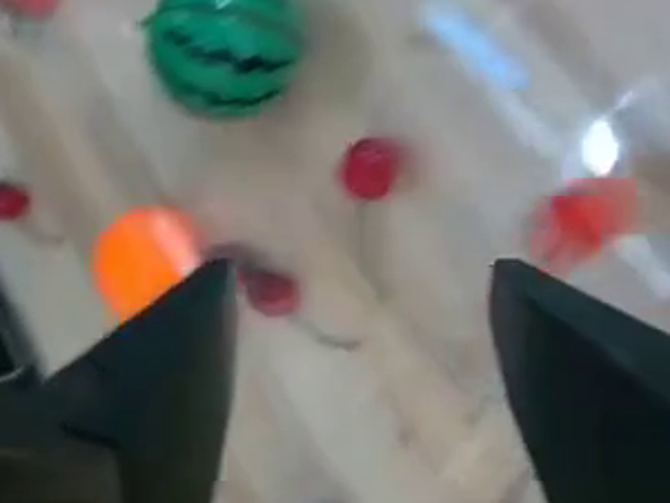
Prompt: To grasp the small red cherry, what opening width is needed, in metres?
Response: Close to 0.023 meters.

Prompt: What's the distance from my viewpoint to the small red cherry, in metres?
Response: Depth: 0.280 meters.

